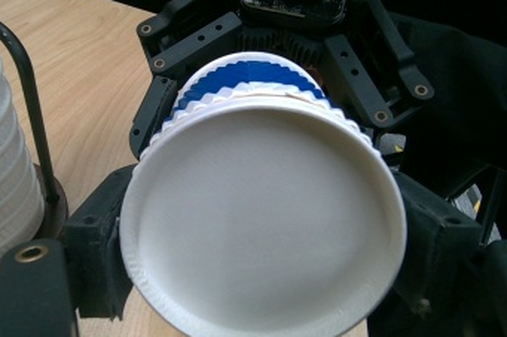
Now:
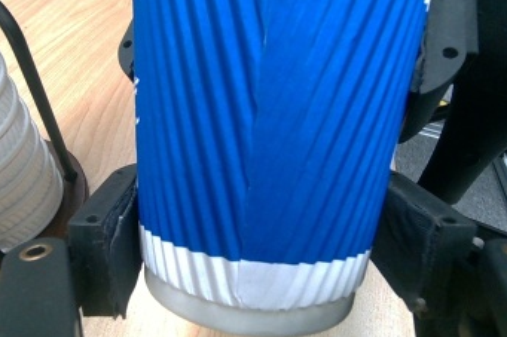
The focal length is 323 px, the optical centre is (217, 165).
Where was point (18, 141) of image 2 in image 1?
[12, 163]
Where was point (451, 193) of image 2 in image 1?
hidden
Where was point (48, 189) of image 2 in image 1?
[31, 210]
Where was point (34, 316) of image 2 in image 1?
on the gripper
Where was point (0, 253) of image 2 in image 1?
out of view
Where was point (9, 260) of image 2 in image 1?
on the gripper
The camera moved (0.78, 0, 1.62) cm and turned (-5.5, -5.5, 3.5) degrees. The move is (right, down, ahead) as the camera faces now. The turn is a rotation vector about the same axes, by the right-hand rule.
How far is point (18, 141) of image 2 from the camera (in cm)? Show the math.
Match in image 1: (12, 163)
Lens distortion: small
With the camera's turn undone = (12, 163) rotated by (5.5, 5.5, -3.5) degrees = (52, 144)
Disparity in x = 52 - 18 = 34 px
Pixels from centre = 52 - 217 = -165 px
Depth = (focal length · move right - pixels from centre · move ahead) / disparity = (323 · 0.78 - (-165) · 1.62) / 34 = (251.94 - (-267.3)) / 34 = 519.24 / 34 = 15.3 cm
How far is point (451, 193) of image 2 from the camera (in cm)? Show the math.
Match in image 1: hidden, so can't triangulate
Depth ≈ 45.8 cm
